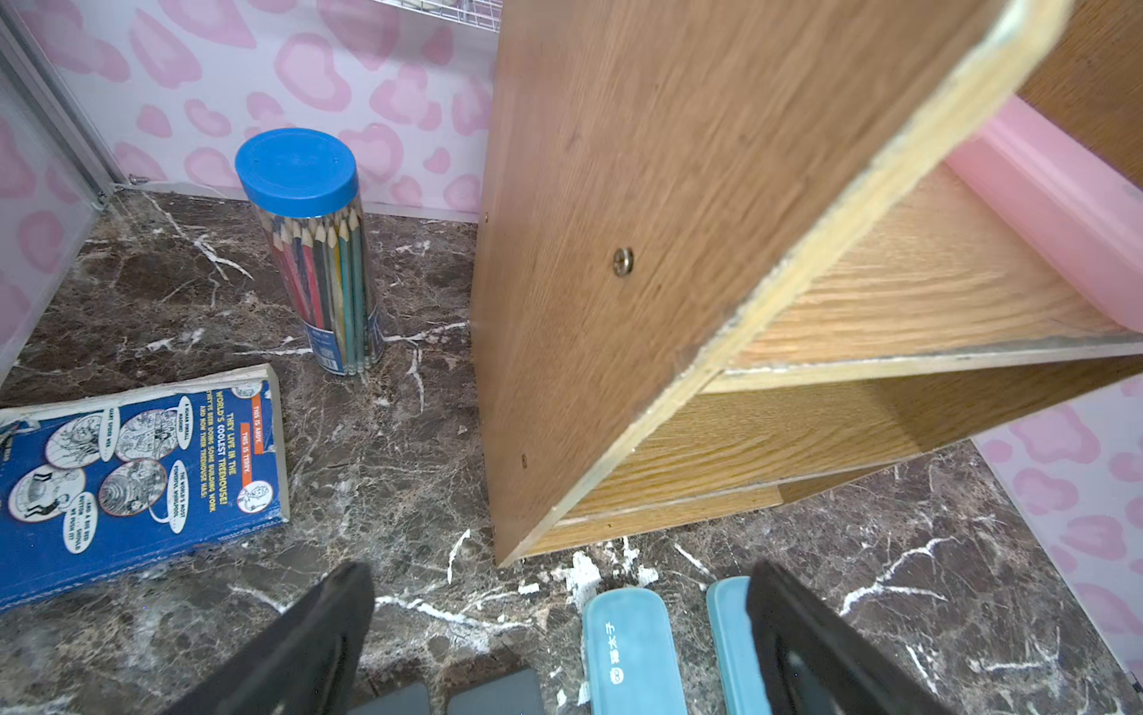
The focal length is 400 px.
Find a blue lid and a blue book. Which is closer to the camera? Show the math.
Blue lid: pixel (295, 167), depth ≈ 25.2 cm
Blue book: pixel (149, 472), depth ≈ 29.9 cm
Depths: 25.2 < 29.9
Closer to the camera: blue lid
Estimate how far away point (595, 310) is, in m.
0.139
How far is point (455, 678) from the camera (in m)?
0.307
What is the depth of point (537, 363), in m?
0.209
